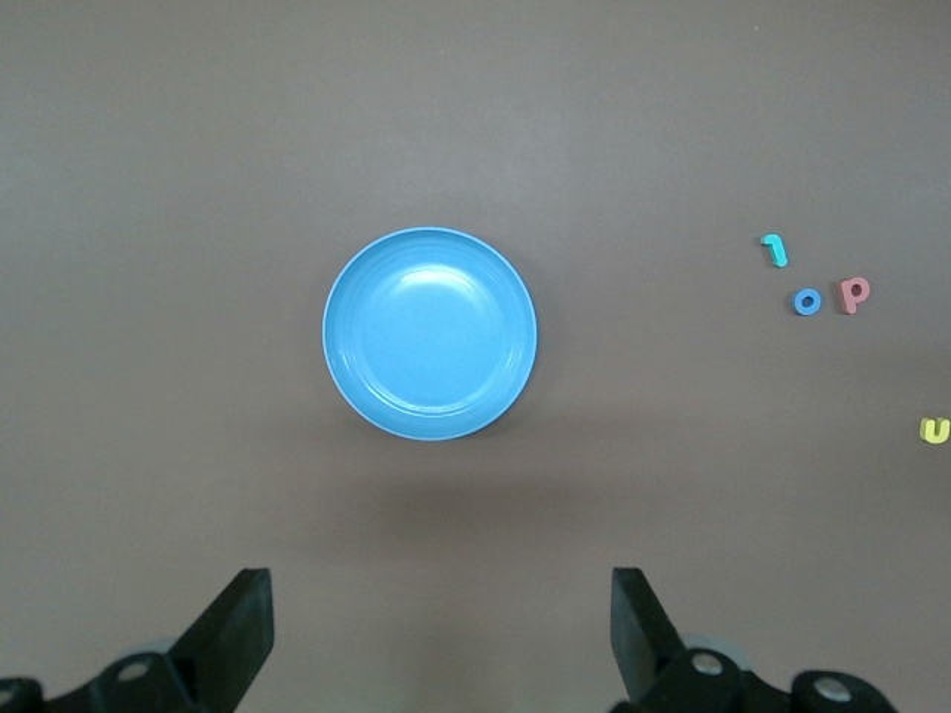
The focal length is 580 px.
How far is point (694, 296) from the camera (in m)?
0.548
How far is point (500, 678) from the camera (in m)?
0.604
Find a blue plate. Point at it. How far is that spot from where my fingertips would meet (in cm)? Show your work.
Where the fingertips would meet: pixel (444, 580), depth ~ 16.4 cm
Blue plate: pixel (431, 334), depth ~ 54.8 cm
Ahead = object depth - fingertip depth = 54.8 - 16.4 = 38.4 cm
Right of the fingertips ~ -3.6 cm
Down from the fingertips ~ -8.9 cm
Total distance = sqrt(ahead**2 + right**2 + down**2) = sqrt(38.4**2 + (-3.6)**2 + (-8.9)**2) = 39.6 cm
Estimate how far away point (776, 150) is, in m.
0.528
